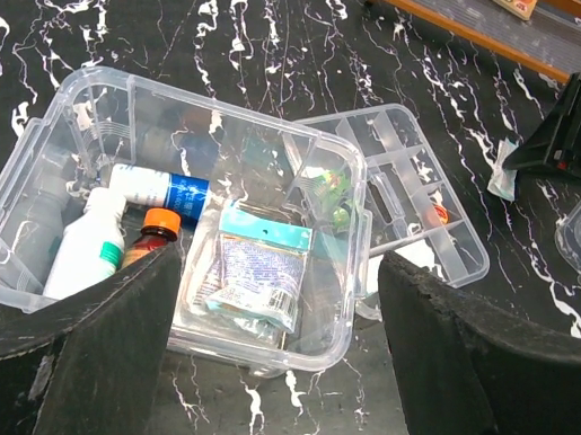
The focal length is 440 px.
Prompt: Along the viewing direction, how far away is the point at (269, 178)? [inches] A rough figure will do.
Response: around 15 inches

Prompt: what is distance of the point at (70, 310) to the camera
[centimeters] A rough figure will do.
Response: around 9 centimeters

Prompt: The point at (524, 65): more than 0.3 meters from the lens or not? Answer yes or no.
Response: yes

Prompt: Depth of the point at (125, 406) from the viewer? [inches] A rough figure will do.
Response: around 4 inches

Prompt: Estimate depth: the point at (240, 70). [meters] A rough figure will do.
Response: around 0.48 meters

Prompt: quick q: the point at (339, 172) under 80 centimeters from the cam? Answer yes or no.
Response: yes

